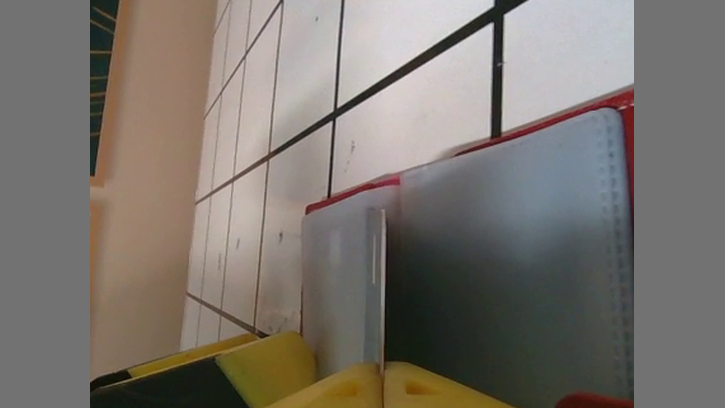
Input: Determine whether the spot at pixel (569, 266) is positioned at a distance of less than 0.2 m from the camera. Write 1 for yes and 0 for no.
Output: 1
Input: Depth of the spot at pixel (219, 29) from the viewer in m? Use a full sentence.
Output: The distance from the camera to the spot at pixel (219, 29) comes out to 0.561 m.
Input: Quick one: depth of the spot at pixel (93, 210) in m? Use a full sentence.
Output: The spot at pixel (93, 210) appears at a camera distance of 0.594 m.
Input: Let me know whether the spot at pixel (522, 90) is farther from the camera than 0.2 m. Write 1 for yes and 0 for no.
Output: 0
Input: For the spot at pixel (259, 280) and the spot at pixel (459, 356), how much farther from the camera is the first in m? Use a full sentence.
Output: The spot at pixel (259, 280) sits deeper in the scene than the spot at pixel (459, 356), by 0.183 m.
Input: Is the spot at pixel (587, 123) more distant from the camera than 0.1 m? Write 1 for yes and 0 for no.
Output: 0
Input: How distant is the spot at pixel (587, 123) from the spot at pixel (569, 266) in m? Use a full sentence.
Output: Between the spot at pixel (569, 266) and the spot at pixel (587, 123), the distance is 0.023 m.
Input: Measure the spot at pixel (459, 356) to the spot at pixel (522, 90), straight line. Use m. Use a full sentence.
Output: The distance of the spot at pixel (459, 356) from the spot at pixel (522, 90) is about 0.057 m.
